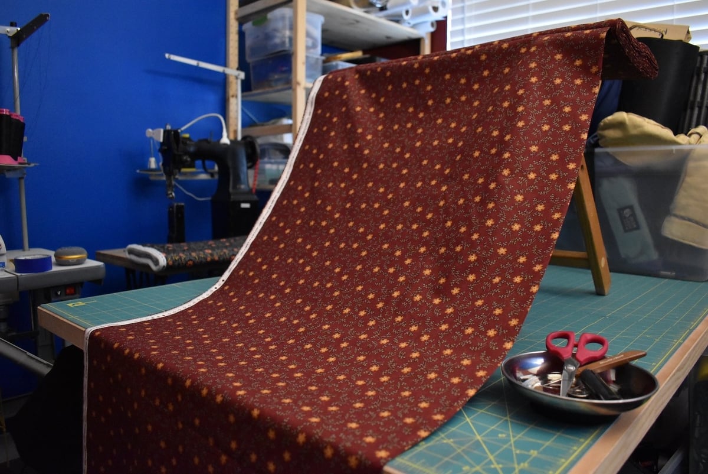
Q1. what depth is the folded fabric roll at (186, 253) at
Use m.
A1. 1.6

